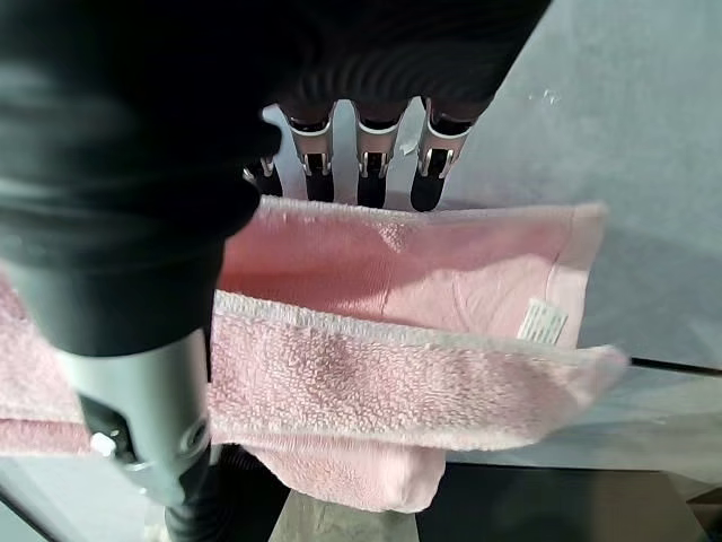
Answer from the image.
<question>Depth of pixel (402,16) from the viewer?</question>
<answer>~61 millimetres</answer>
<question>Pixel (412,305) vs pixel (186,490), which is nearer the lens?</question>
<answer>pixel (186,490)</answer>
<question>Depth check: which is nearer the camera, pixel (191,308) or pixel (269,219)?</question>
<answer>pixel (191,308)</answer>
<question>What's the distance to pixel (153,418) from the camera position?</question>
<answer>~76 millimetres</answer>
